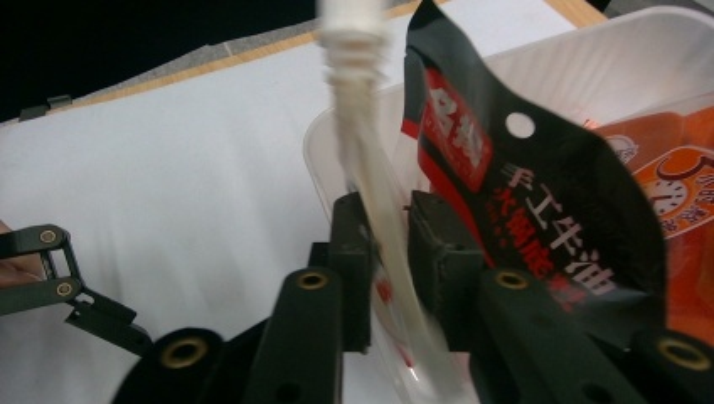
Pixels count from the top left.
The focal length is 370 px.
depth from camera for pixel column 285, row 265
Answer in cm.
Around 23.1 centimeters
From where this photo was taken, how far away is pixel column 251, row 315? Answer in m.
Around 0.217 meters
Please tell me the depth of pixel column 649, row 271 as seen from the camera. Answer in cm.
Around 8.1 centimeters
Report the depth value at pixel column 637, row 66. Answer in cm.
Around 23.0 centimeters
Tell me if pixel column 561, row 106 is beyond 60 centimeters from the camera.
No
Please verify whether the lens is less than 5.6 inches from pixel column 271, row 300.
No
